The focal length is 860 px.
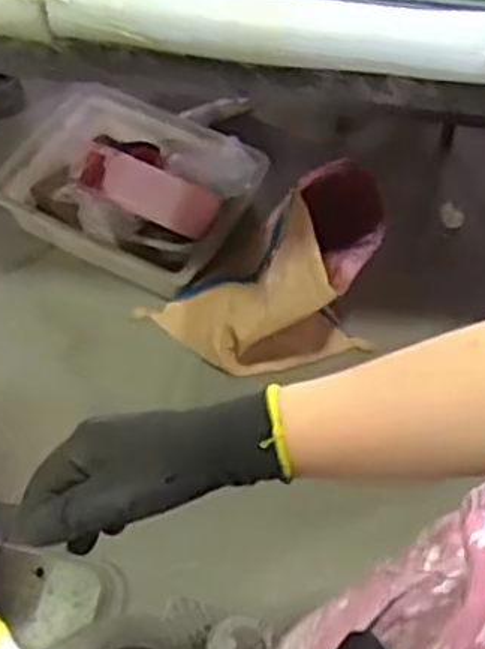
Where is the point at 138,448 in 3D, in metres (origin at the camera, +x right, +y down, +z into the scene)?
(-0.057, 0.067, 0.477)

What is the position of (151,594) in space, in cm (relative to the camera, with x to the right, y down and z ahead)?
(-13.8, 40.7, 133.9)

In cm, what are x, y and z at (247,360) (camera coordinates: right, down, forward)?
(0.9, 6.7, 167.3)

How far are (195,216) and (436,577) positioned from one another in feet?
4.13

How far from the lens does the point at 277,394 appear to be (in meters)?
0.48

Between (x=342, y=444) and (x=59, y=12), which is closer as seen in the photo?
(x=342, y=444)

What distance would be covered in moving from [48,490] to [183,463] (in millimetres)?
84

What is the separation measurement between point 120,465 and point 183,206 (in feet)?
4.14

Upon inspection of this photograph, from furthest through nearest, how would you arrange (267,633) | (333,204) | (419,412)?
1. (333,204)
2. (267,633)
3. (419,412)

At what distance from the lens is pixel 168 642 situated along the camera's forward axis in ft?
4.38

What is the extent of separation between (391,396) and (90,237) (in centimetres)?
130.6

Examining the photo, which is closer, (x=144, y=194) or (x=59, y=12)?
(x=59, y=12)

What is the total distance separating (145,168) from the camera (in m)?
1.68

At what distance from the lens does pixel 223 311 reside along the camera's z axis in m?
1.63

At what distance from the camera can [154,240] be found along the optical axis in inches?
67.84

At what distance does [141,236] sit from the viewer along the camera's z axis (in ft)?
5.64

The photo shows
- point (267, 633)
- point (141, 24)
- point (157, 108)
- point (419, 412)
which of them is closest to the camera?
point (419, 412)

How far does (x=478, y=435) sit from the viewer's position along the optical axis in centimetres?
44.8

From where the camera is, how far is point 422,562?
586 millimetres

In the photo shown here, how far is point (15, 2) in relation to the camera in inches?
34.56

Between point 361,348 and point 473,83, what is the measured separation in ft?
2.80

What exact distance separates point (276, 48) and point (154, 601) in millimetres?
859

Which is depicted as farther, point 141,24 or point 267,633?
point 267,633
